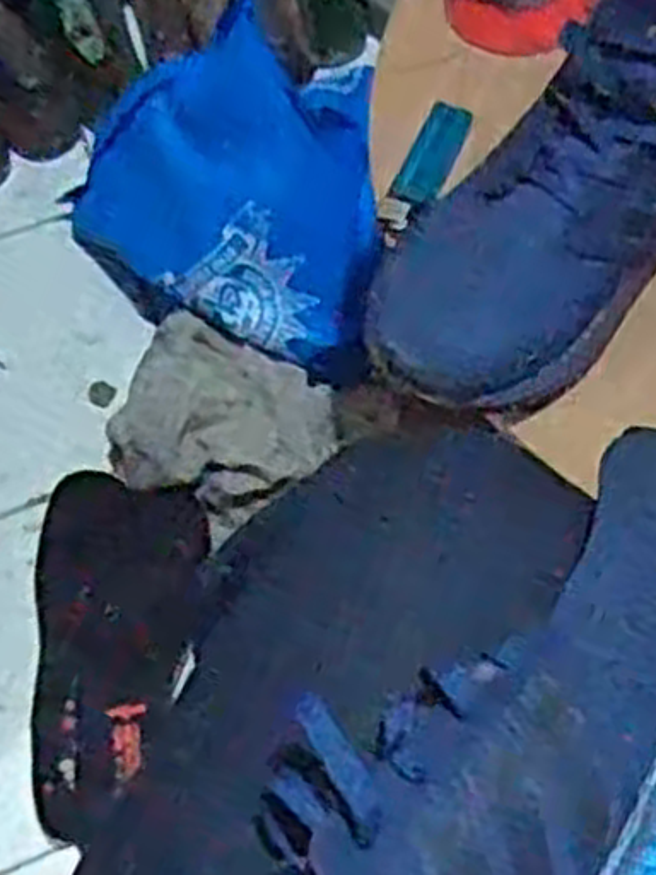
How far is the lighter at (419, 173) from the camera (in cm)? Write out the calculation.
Edge pixels: (459, 106), (393, 228)
Actual size ≈ 7.1 cm
Size in pixels = sqrt((459 - 393)^2 + (228 - 106)^2) = 139 px
Focal length ≈ 1240 px
Depth = focal length * actual size / size in pixels = 1240 * 7.1 / 139 = 63.3 cm
